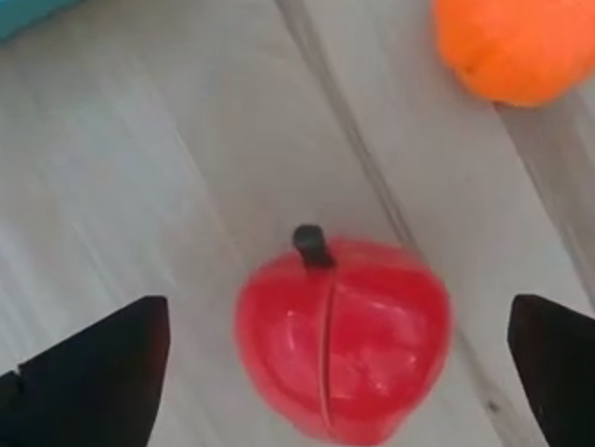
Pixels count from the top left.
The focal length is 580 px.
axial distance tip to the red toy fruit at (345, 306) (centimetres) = 3.1
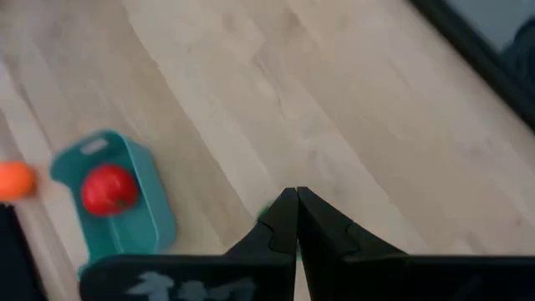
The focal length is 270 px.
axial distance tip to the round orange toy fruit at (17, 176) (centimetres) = 21.9
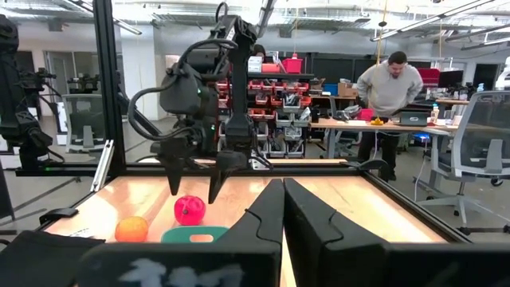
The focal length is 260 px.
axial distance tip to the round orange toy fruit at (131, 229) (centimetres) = 24.8
